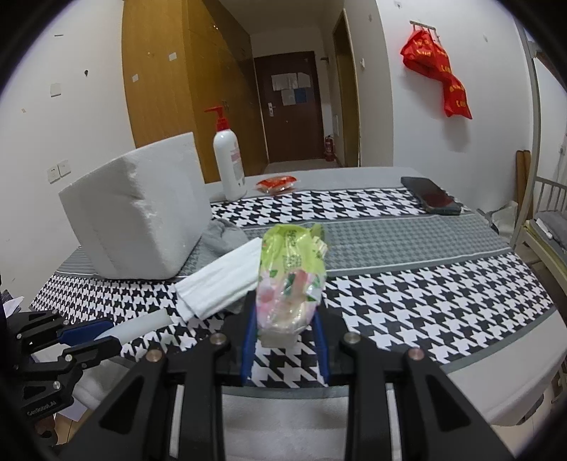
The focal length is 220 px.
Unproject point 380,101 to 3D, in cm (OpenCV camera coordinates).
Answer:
(64.1, -92.7, 112.1)

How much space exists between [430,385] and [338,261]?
0.188 meters

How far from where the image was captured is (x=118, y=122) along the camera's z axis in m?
1.032

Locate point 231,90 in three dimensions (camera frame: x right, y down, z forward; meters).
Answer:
(-0.554, -1.595, 1.839)

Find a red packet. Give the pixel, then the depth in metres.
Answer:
(275, 184), 0.410 metres

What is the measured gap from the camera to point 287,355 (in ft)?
0.492

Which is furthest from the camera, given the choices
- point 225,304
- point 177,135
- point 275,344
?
point 177,135

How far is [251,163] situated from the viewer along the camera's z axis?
8.548 feet

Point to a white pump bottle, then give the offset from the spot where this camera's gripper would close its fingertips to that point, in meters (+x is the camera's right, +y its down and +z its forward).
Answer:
(230,167), offset (-0.103, -0.177, 0.260)

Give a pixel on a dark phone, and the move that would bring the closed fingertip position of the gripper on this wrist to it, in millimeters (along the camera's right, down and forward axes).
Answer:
(431, 195), offset (265, -119, 191)

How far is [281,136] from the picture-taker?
3460mm

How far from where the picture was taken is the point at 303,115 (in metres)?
3.230

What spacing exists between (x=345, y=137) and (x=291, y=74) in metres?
1.633

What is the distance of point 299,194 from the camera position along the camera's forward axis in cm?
40.7

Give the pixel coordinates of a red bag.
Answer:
(455, 97)

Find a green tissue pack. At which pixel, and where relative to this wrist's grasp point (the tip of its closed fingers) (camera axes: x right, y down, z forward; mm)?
(291, 279), offset (2, -18, -23)

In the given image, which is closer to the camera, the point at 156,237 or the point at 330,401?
the point at 330,401

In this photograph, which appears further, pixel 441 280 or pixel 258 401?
pixel 441 280

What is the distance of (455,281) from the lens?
6.90 inches

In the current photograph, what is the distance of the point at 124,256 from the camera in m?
0.222

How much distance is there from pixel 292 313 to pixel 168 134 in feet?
5.282

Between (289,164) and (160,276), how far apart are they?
11.657 ft
